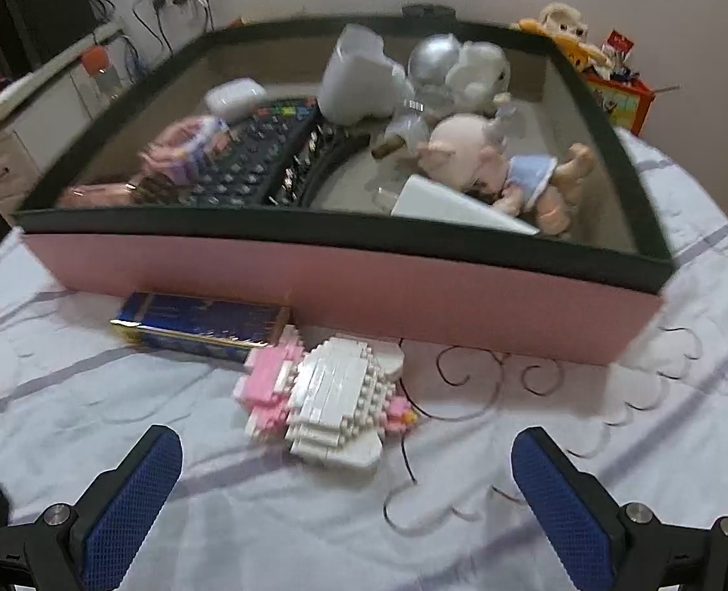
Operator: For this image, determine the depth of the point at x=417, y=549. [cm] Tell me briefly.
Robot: 10.4 cm or so.
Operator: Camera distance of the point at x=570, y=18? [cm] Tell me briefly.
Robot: About 60.3 cm.
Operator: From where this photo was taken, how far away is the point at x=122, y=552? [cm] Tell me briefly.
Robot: Its depth is about 6.2 cm.
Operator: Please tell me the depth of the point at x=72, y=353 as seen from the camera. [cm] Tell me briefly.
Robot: Roughly 15.0 cm from the viewpoint.
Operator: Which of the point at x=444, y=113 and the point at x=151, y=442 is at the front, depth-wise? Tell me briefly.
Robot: The point at x=151, y=442 sits closer.
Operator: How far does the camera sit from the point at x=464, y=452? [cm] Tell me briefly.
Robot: I'd estimate 12.2 cm.
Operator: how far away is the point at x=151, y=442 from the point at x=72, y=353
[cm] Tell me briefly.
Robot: Somewhere around 10.4 cm.
